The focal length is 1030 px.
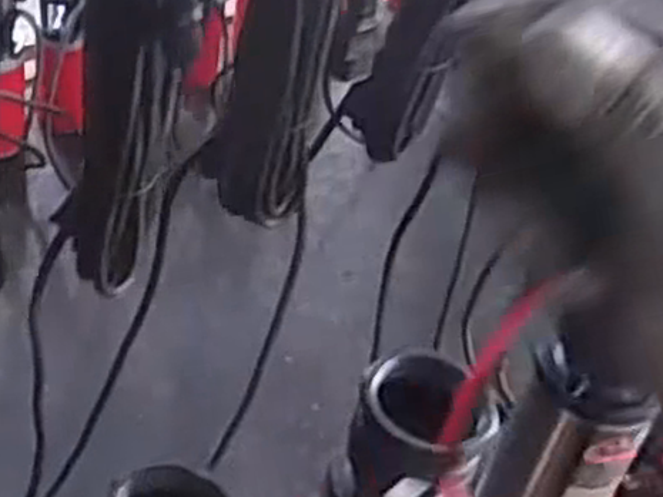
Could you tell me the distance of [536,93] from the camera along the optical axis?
11.95 inches

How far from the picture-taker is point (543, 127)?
309 millimetres

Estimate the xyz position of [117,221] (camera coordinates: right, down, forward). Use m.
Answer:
(-0.124, -0.015, 0.587)

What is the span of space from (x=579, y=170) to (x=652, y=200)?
0.021 m

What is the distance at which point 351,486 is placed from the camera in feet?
1.649

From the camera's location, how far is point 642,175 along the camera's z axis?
0.301 metres

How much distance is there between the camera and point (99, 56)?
51.0 centimetres

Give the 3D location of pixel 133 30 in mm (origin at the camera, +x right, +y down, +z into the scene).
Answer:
(-97, -107, 494)

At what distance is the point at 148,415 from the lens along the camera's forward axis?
943mm

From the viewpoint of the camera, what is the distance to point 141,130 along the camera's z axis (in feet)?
1.795

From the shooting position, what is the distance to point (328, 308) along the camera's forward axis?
1.155 metres

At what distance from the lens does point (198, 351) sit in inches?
38.76

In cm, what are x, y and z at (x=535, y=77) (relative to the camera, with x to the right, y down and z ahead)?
(5.3, -4.7, 30.2)

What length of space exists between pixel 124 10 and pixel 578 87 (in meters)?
0.259
